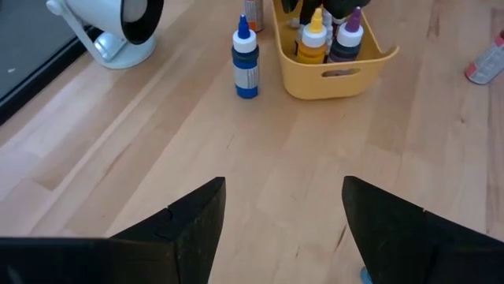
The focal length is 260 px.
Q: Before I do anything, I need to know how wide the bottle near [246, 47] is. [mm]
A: around 32 mm
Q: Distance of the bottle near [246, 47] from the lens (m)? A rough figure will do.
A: around 0.29 m
